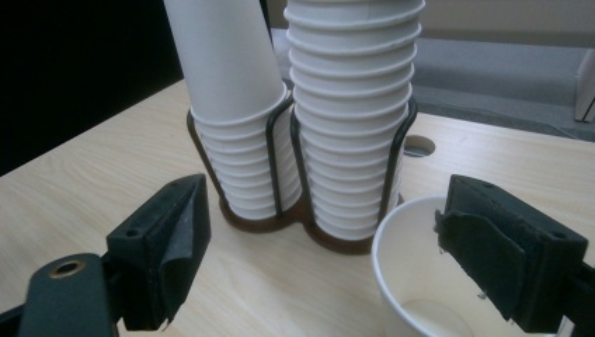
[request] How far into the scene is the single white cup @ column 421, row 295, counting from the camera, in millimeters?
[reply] Along the camera's viewing axis, the single white cup @ column 421, row 295 is 243 millimeters out.
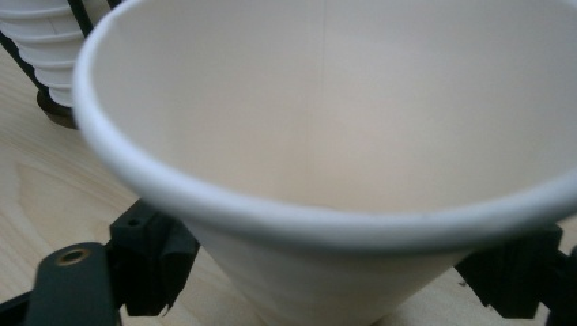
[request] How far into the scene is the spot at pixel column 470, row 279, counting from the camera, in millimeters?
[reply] Along the camera's viewing axis, the spot at pixel column 470, row 279 is 78 millimeters out.
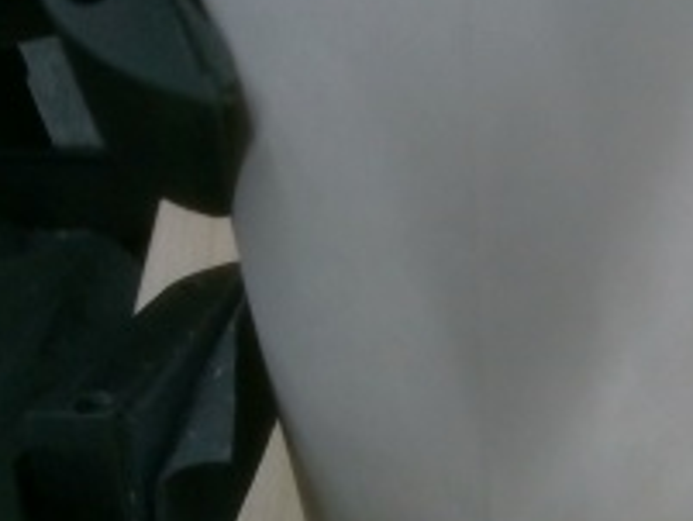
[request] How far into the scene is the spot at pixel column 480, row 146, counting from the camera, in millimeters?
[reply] Along the camera's viewing axis, the spot at pixel column 480, row 146 is 47 millimeters out.
